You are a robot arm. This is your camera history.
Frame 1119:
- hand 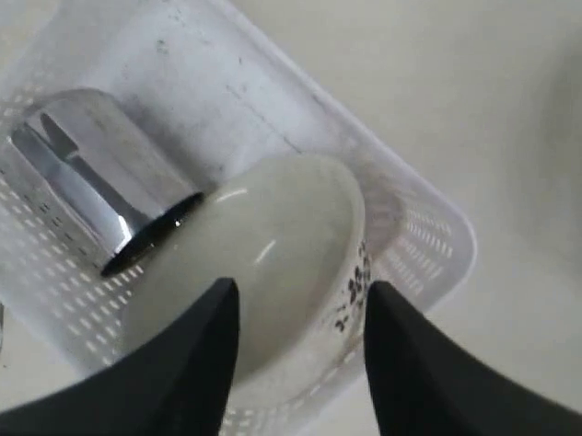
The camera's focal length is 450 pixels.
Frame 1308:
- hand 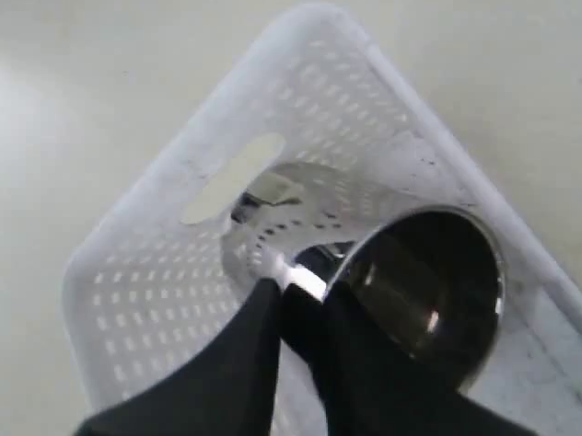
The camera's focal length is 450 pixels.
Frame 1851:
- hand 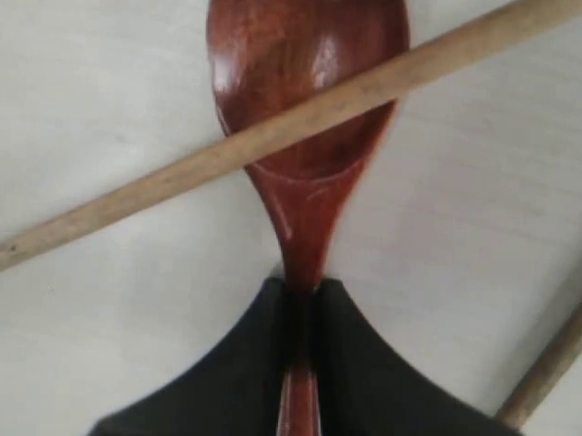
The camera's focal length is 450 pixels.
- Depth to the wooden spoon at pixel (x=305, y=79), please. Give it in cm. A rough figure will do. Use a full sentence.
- Along the camera's viewing axis, the wooden spoon at pixel (x=305, y=79) is 9 centimetres out.
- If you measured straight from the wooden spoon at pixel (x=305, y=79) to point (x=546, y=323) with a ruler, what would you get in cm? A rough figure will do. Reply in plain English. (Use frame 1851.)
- Straight-line distance, the wooden spoon at pixel (x=305, y=79) to point (x=546, y=323): 9 centimetres.
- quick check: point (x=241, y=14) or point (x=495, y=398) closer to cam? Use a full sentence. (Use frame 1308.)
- Of point (x=241, y=14) and point (x=495, y=398), the shallower in depth is point (x=495, y=398).
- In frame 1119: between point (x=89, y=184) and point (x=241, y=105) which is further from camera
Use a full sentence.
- Seen from the camera, of point (x=89, y=184) and point (x=241, y=105) the further one is point (x=241, y=105).
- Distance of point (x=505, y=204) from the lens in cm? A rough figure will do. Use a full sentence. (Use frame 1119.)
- The z-distance from the camera to point (x=505, y=204) is 24 centimetres.
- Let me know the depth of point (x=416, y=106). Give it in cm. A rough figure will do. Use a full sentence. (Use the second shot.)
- Along the camera's viewing axis, point (x=416, y=106) is 18 centimetres out.
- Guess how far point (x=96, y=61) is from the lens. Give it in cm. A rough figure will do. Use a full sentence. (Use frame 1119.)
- In camera coordinates, point (x=96, y=61) has a depth of 26 centimetres.
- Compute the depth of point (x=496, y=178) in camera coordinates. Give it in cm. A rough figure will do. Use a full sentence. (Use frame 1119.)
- The estimated depth of point (x=496, y=178) from the camera is 24 centimetres.
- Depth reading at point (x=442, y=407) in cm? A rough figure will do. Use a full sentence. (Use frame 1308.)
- Point (x=442, y=407) has a depth from the camera of 6 centimetres.
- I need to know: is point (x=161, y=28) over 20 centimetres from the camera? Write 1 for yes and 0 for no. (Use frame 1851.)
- 0
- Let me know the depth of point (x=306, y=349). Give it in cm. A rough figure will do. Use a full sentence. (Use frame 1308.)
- Measured from the camera, point (x=306, y=349) is 11 centimetres away.
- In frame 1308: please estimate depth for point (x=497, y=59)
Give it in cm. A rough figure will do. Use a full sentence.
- Along the camera's viewing axis, point (x=497, y=59) is 17 centimetres out.
